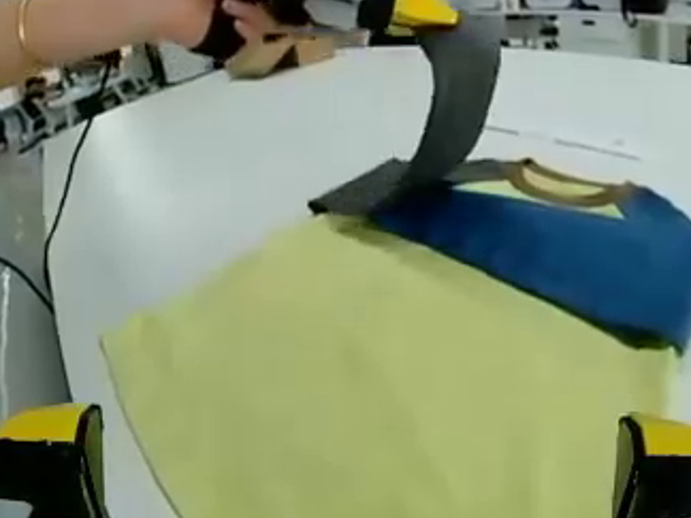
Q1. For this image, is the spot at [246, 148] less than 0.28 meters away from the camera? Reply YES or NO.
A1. NO

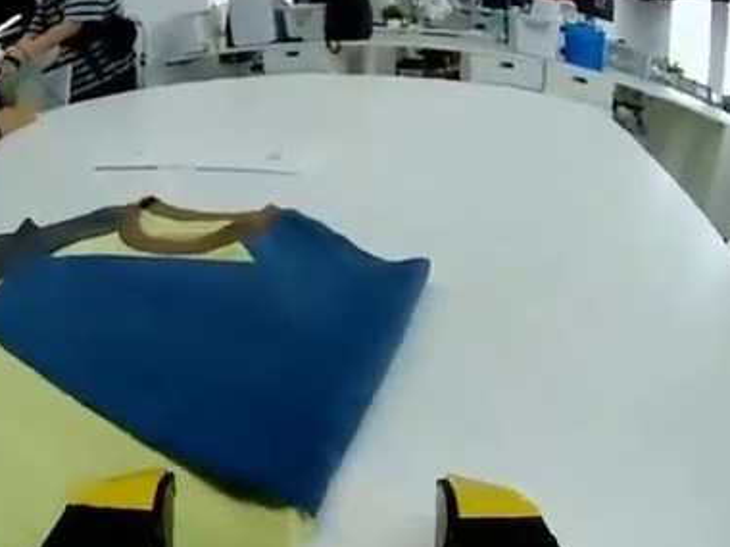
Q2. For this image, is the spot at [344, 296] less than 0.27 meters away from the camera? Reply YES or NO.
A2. YES

